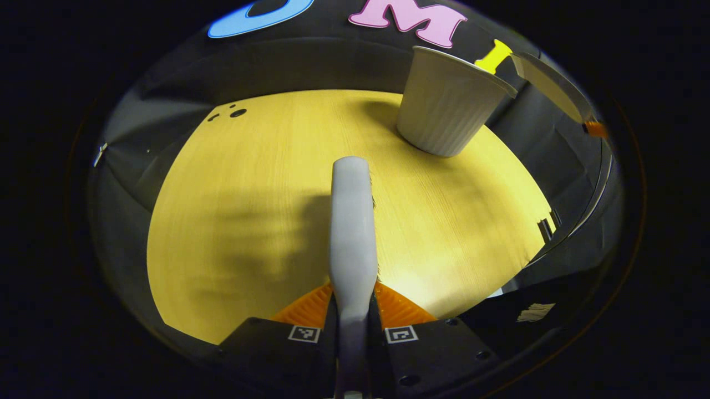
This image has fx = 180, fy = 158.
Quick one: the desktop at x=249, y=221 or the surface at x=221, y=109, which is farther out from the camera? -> The surface at x=221, y=109.
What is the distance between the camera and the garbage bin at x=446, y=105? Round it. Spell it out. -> Twenty-three centimetres.
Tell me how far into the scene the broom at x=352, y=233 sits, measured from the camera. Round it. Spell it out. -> Twelve centimetres.
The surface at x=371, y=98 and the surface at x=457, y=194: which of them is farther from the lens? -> The surface at x=371, y=98.
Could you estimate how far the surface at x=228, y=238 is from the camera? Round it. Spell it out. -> Twenty centimetres.
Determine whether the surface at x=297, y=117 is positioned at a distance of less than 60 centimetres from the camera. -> Yep.
